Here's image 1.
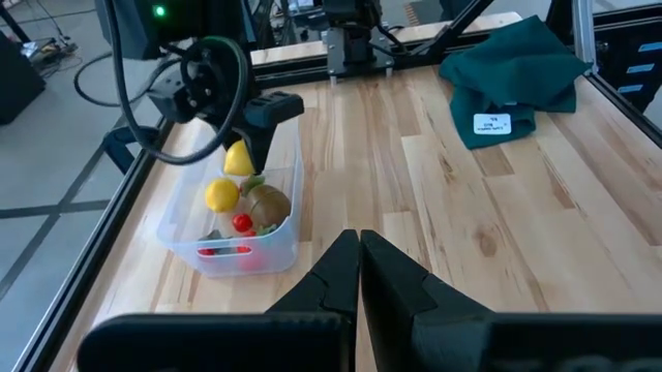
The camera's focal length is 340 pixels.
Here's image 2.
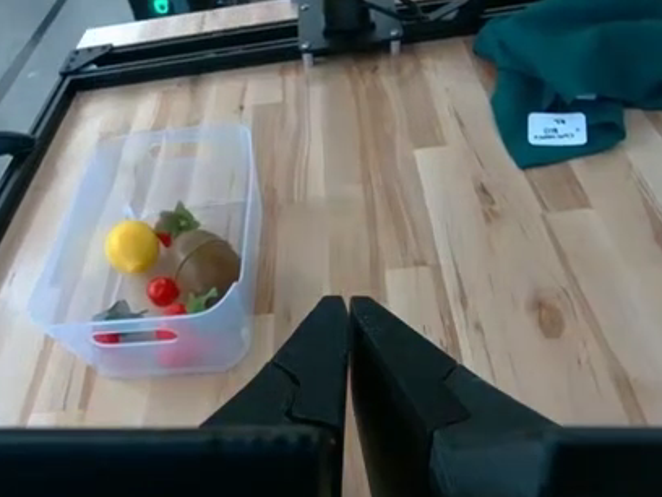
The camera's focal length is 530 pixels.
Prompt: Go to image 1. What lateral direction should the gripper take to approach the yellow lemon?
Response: Left.

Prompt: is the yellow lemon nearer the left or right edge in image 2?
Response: Left.

